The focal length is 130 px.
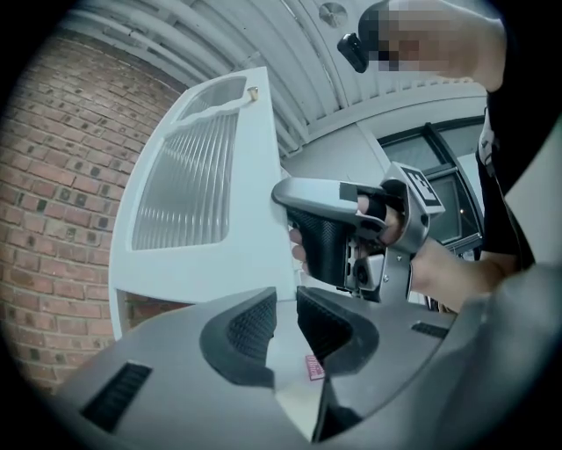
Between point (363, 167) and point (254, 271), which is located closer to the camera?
point (254, 271)

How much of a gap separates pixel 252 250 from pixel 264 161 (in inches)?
3.91

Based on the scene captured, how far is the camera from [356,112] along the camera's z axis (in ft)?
3.808

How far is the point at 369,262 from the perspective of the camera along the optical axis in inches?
3.85

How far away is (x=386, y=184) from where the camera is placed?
0.097 metres

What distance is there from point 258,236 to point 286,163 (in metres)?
1.769

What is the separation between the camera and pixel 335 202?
98 mm

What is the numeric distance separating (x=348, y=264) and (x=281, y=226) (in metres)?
0.087

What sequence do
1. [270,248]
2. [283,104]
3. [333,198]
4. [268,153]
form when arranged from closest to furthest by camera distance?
[333,198]
[270,248]
[268,153]
[283,104]

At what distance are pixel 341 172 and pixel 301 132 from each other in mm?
582

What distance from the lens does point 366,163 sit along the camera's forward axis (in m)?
1.146

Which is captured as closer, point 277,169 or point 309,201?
point 309,201

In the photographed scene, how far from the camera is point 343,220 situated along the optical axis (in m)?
0.105

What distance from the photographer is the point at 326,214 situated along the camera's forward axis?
0.107 metres

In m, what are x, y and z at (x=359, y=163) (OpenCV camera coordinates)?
(0.777, -0.612, 1.183)

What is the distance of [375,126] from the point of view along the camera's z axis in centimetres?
120.1

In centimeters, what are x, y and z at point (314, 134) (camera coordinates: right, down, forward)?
(37.8, -107.4, 140.8)

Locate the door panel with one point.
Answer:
[192, 237]
